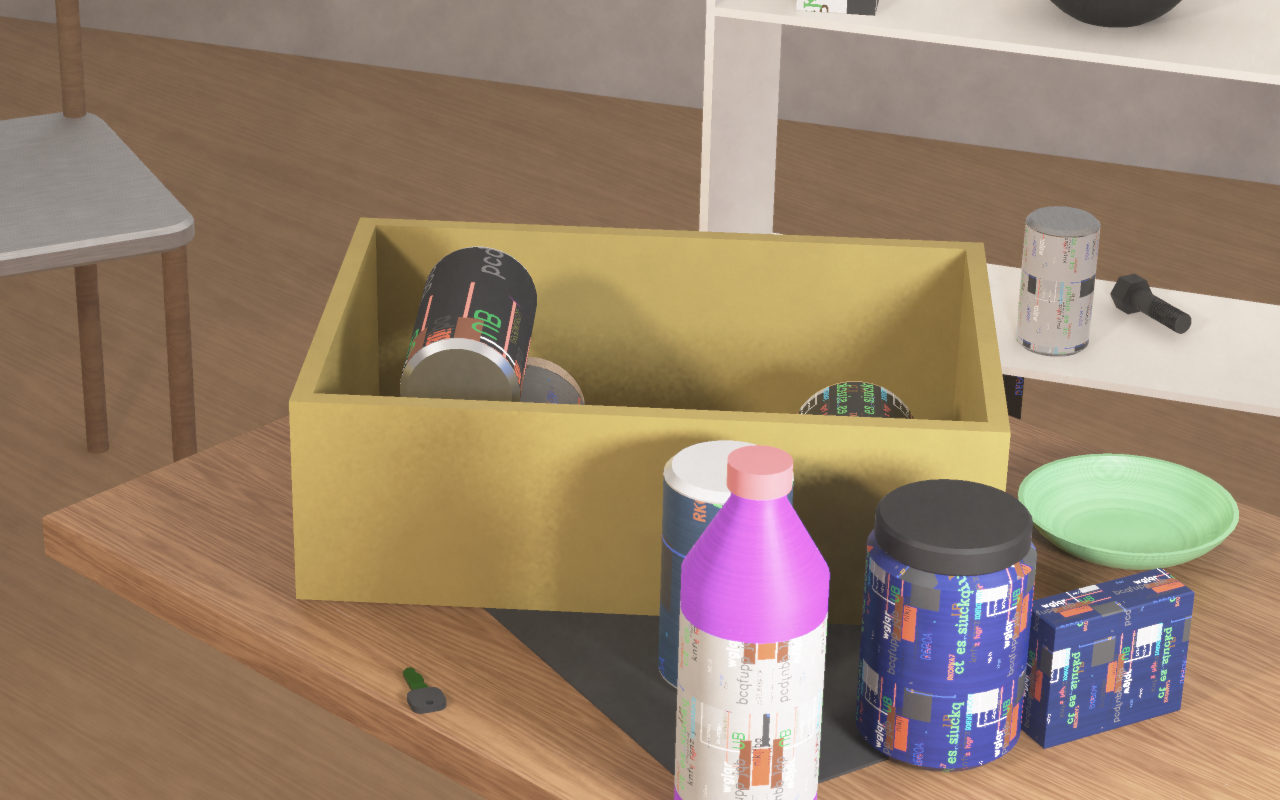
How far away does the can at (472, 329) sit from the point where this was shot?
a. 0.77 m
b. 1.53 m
b.
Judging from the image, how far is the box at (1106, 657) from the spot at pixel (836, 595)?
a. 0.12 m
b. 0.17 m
b.
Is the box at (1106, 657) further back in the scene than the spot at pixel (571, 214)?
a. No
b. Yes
a.
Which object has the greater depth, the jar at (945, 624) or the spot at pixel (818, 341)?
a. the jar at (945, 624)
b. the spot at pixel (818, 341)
b.
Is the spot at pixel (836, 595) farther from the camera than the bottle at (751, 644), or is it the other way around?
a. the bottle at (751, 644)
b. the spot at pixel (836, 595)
b.
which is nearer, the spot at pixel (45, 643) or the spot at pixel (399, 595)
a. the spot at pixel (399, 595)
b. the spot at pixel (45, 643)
a.
